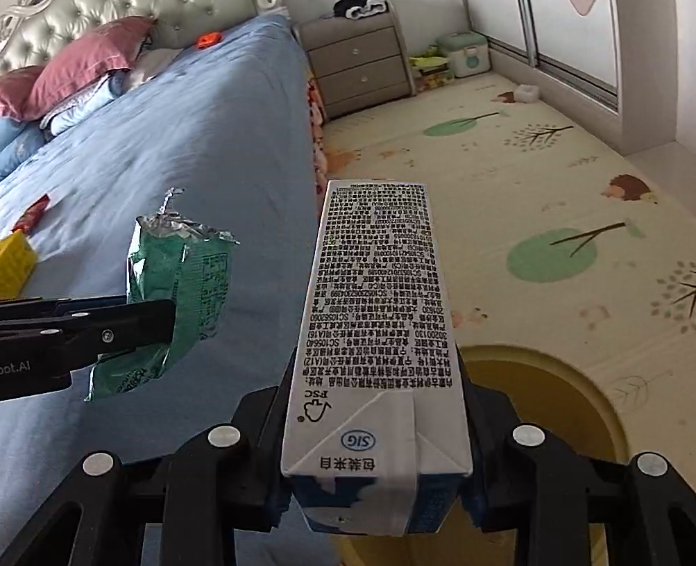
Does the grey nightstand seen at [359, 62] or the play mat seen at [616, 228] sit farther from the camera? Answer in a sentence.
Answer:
Of the grey nightstand seen at [359, 62] and the play mat seen at [616, 228], the more remote from the camera is the grey nightstand.
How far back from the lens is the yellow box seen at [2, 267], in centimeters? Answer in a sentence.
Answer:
The depth of the yellow box seen at [2, 267] is 29.3 cm.
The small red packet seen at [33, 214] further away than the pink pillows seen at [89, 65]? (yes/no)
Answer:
No.
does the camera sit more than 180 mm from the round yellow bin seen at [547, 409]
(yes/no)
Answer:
Yes.
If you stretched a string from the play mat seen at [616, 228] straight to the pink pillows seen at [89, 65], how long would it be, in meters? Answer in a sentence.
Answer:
Between the play mat seen at [616, 228] and the pink pillows seen at [89, 65], the distance is 1.869 m.
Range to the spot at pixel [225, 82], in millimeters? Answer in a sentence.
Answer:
The spot at pixel [225, 82] is at a depth of 699 mm.
